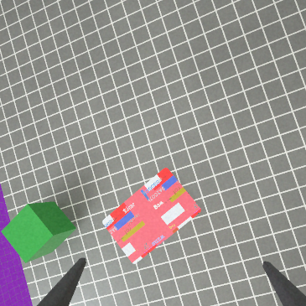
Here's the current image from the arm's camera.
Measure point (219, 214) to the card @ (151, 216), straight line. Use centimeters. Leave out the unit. 6
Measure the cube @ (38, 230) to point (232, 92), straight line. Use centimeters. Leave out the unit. 22
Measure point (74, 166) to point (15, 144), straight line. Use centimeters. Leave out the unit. 7
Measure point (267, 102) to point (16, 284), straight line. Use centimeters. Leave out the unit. 75
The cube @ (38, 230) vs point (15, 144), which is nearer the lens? cube @ (38, 230)
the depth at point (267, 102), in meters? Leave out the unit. 0.22
